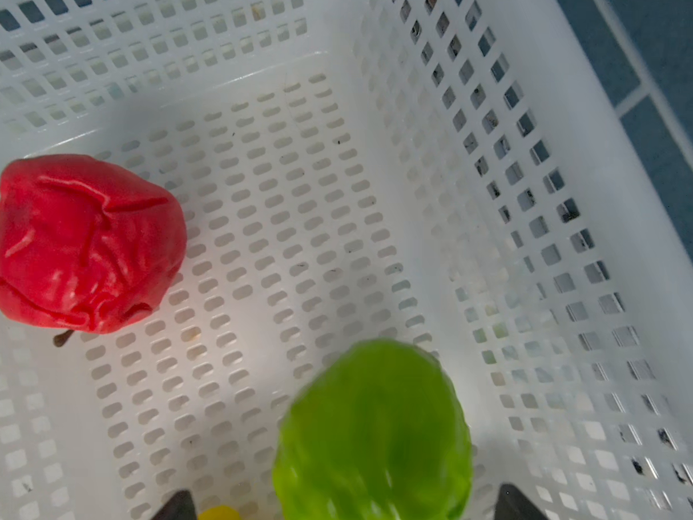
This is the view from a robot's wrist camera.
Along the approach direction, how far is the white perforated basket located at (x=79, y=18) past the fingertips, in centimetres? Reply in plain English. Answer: The axial distance from the jaws to the white perforated basket located at (x=79, y=18) is 13.9 centimetres.
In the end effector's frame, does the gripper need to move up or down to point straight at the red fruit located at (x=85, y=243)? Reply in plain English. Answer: In the gripper's frame, the vertical direction toward the red fruit located at (x=85, y=243) is up.
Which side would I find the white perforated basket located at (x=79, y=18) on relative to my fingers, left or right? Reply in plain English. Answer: The white perforated basket located at (x=79, y=18) is positioned to the gripper's left.
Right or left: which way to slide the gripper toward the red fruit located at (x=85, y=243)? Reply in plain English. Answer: With respect to the fingers, the red fruit located at (x=85, y=243) is located on the left.
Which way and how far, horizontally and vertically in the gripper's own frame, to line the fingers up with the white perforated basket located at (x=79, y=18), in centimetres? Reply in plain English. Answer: To line the gripper up with the white perforated basket located at (x=79, y=18) in its own frame, it should move 11.5 centimetres left and 10.9 centimetres up.
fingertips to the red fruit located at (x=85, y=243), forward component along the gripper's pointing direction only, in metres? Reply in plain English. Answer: Only counting the approach direction, the red fruit located at (x=85, y=243) is forward of the fingertip plane by 0.068 metres.
